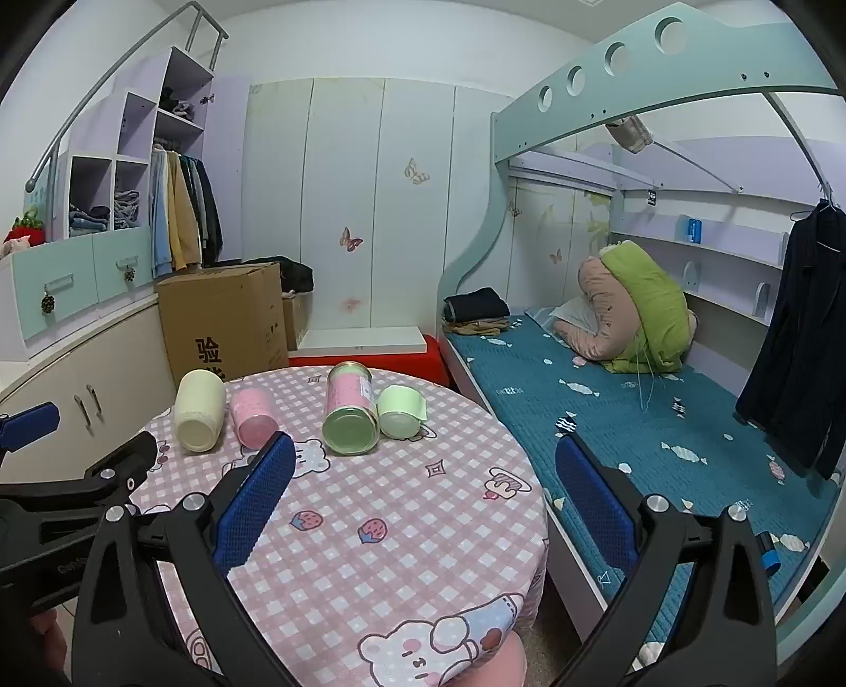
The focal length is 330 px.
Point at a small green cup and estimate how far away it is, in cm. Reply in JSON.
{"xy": [401, 411], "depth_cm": 39.3}
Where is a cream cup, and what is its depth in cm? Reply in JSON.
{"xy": [199, 418], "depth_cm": 32.4}
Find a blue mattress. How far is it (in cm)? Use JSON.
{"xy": [635, 423], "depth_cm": 89.2}
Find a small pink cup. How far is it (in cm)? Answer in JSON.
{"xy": [254, 418], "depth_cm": 35.1}
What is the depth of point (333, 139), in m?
1.45
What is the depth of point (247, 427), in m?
0.35
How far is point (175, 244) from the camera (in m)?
1.02
